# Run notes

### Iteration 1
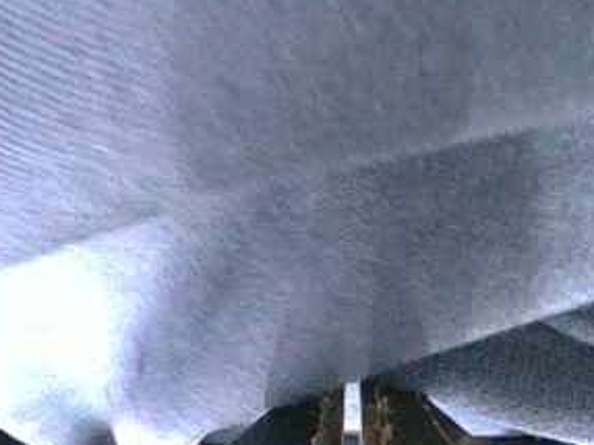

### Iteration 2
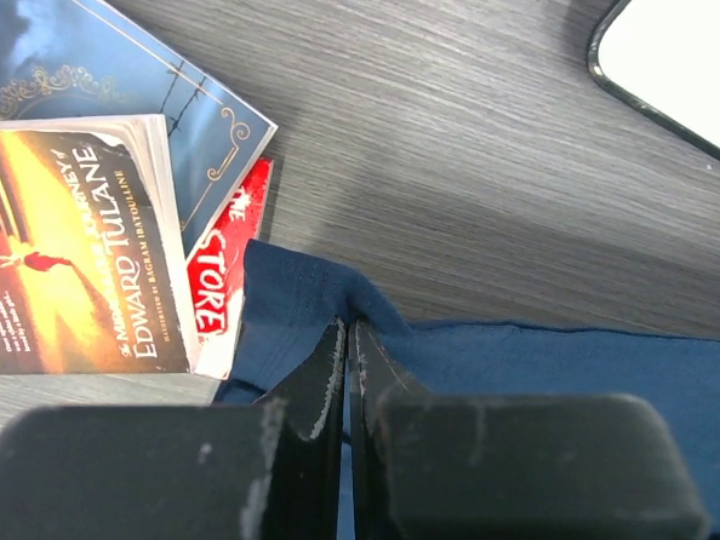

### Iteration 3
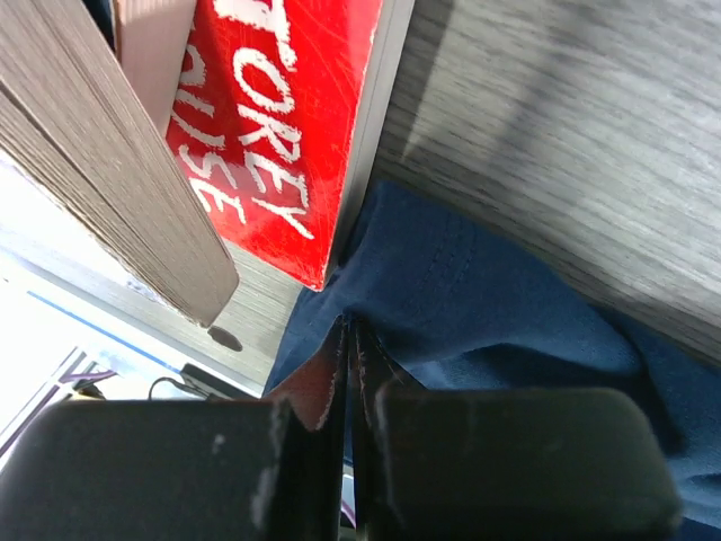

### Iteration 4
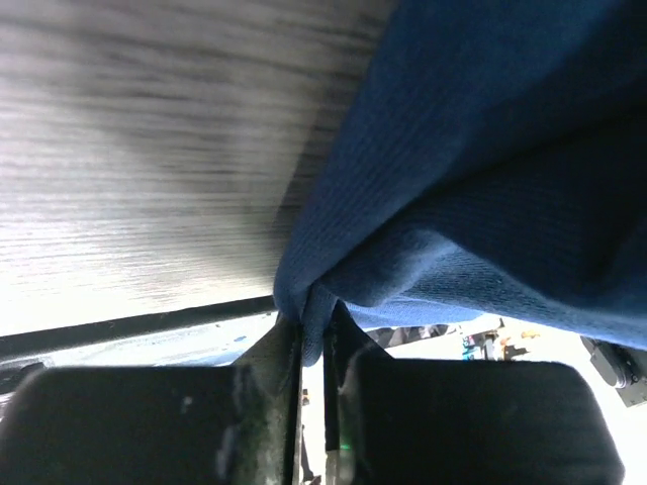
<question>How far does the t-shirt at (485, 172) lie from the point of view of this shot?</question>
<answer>0.06m</answer>
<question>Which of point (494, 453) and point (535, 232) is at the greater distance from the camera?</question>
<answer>Point (535, 232)</answer>
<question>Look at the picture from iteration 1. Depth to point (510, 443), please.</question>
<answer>0.12m</answer>
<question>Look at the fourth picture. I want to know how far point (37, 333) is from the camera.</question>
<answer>0.12m</answer>
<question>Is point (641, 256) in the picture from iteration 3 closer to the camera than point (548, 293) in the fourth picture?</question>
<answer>Nope</answer>
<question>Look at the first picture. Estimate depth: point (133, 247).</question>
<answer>0.11m</answer>
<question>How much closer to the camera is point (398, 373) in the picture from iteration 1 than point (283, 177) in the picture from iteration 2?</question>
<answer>0.14m</answer>
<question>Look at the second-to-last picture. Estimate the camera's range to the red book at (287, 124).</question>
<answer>0.08m</answer>
